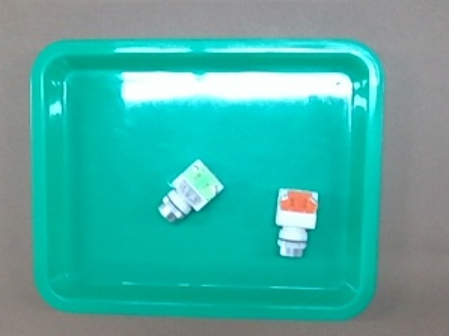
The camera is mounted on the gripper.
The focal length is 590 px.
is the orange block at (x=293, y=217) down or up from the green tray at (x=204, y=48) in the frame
down
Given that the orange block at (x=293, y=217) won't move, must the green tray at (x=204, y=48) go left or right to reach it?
right
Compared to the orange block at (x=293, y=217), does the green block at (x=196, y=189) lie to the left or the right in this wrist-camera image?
left
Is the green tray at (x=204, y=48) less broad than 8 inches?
No
